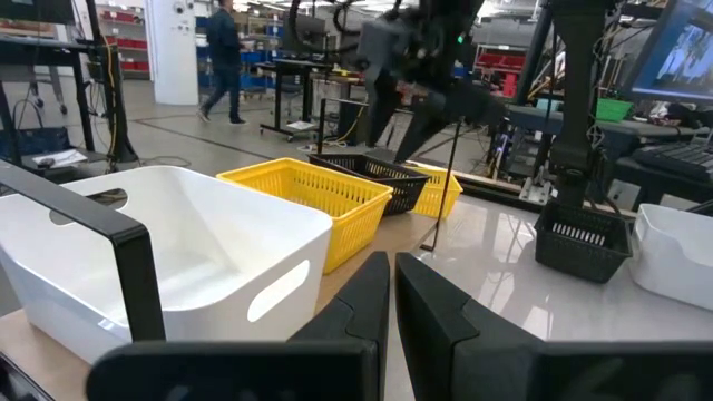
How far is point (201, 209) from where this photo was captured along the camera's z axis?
1.140ft

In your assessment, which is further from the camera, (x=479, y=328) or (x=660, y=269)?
(x=660, y=269)

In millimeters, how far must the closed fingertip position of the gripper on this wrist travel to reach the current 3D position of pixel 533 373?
74

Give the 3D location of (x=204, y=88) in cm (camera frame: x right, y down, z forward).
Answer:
(-167.7, -124.9, 387.7)

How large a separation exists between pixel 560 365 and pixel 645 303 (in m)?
0.558

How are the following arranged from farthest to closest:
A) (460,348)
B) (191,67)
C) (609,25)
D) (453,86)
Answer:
1. (191,67)
2. (609,25)
3. (453,86)
4. (460,348)

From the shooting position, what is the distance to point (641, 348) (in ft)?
0.117

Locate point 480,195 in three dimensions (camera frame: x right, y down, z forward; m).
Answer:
(0.250, -0.018, 0.746)

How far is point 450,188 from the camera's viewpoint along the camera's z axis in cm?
61.2

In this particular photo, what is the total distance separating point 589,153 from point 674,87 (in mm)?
263

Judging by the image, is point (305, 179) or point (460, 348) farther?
point (305, 179)

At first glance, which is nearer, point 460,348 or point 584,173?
point 460,348

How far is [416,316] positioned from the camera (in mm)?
79

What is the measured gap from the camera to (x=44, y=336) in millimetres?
278

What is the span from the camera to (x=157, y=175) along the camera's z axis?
1.138 ft

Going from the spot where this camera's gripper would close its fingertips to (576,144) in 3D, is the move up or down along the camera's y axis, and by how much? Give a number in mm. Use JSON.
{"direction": "up", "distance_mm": 113}

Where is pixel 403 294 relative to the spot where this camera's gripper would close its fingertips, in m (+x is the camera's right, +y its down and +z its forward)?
(0.001, 0.003, -0.022)

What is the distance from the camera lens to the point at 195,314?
0.185 meters

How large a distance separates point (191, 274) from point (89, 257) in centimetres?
8.8

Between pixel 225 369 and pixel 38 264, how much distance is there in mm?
359

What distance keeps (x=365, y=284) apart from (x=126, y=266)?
0.432ft

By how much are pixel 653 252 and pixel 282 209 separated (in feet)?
1.549

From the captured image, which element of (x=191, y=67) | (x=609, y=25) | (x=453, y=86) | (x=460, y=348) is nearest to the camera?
(x=460, y=348)

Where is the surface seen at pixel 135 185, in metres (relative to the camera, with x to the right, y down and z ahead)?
(-0.210, -0.017, 0.335)

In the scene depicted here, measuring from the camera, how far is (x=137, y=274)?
16.4cm

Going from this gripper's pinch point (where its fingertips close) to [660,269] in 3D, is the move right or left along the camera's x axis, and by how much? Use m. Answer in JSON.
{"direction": "right", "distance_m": 0.374}

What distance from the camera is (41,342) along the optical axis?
0.273 metres
